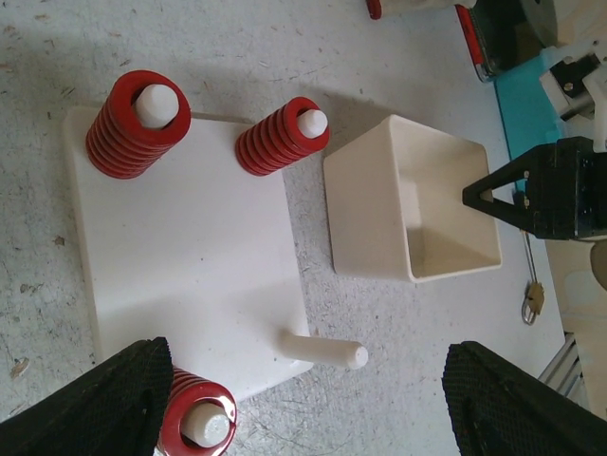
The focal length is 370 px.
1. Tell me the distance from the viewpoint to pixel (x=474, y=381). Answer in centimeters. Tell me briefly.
Relative to the camera, pixel (x=474, y=381) sits at a depth of 8.2 cm.
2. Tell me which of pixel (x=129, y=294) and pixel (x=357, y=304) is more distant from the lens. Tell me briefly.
Of pixel (x=129, y=294) and pixel (x=357, y=304), the one farther from the camera is pixel (x=357, y=304).
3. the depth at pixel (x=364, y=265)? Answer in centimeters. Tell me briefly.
In this image, the depth of pixel (x=364, y=265) is roughly 25.7 cm.
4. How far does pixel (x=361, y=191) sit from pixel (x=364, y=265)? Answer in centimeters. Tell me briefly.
As the crow flies, pixel (x=364, y=265) to pixel (x=361, y=191) is 5.1 cm.
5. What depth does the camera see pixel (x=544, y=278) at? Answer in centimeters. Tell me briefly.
From the viewpoint of this photo, pixel (x=544, y=278) is 59.8 cm away.
